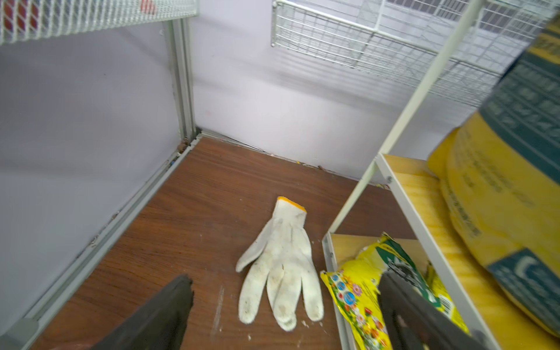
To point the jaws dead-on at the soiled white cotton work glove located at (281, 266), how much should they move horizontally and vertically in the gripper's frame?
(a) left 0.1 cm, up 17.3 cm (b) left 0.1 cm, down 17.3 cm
b
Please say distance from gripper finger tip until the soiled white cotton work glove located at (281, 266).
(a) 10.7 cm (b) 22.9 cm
b
